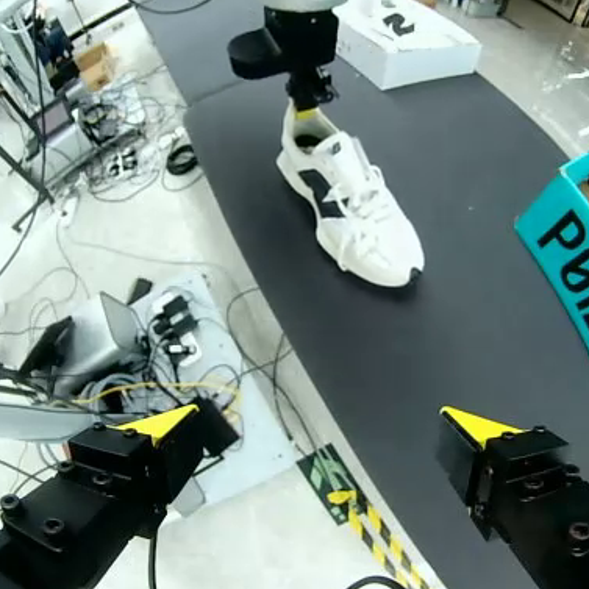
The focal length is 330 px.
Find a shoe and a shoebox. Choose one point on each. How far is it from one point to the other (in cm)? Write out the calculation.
Shoe: at (361, 225), depth ≈ 40.9 cm
Shoebox: at (397, 41), depth ≈ 64.2 cm
Gap across the image ≈ 57.8 cm
Depth gap = 64.2 − 40.9 = 23.3 cm
Total distance = √(gap across the image² + depth gap²) = √(57.8² + 23.3²) = 62.3 cm
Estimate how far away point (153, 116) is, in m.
1.62
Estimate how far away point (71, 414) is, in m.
0.71
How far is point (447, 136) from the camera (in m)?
0.55
